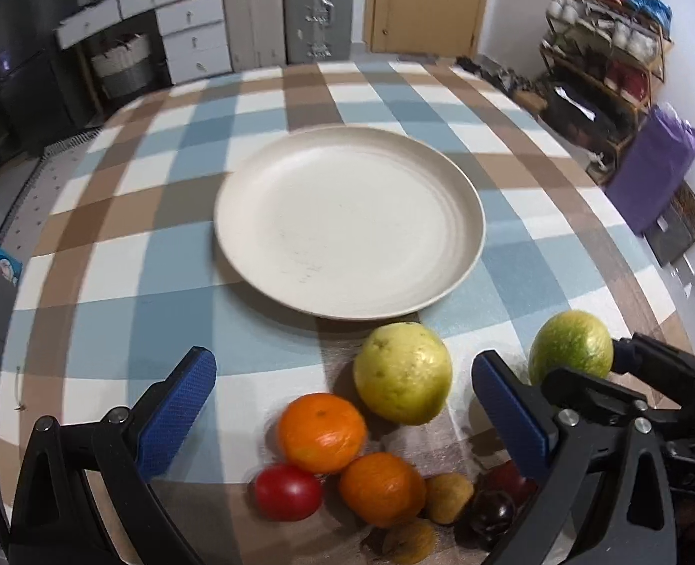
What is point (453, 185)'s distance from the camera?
0.24 meters

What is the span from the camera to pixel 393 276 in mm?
205

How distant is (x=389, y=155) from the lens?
0.27 meters

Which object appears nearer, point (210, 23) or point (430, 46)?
point (210, 23)

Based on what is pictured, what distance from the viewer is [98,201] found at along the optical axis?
241 millimetres

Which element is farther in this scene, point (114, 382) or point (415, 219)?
point (415, 219)

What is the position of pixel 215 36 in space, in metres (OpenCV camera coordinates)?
(-0.665, -1.222, 1.067)

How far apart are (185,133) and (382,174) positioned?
0.25 metres

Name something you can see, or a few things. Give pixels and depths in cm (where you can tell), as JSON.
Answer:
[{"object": "empty cream plate", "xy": [457, 253], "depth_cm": 21.0}, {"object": "shoe rack", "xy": [607, 53]}]

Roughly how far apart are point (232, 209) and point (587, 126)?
977 millimetres

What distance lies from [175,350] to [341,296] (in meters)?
0.11

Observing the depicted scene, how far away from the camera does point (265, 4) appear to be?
0.98 metres

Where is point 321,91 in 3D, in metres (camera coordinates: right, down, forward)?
(-0.036, -0.266, 0.370)

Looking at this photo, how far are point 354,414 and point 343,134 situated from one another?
23.9 cm

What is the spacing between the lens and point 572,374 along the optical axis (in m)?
0.10

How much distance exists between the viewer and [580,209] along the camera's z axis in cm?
26.7

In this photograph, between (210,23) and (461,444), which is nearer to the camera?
(461,444)

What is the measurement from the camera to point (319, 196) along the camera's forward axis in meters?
0.24
